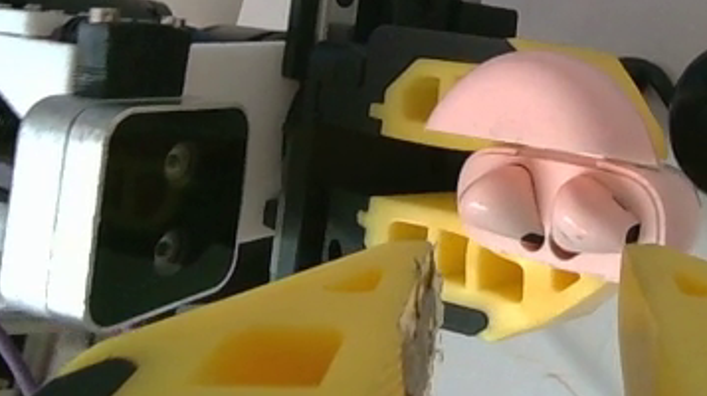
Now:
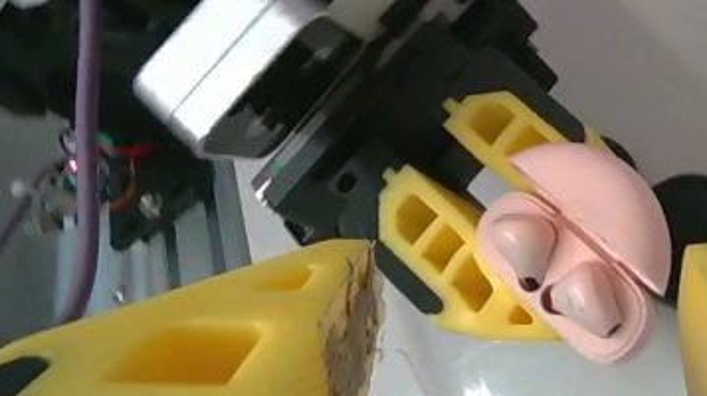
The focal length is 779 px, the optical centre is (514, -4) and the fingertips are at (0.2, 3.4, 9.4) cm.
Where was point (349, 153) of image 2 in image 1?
[322, 221]
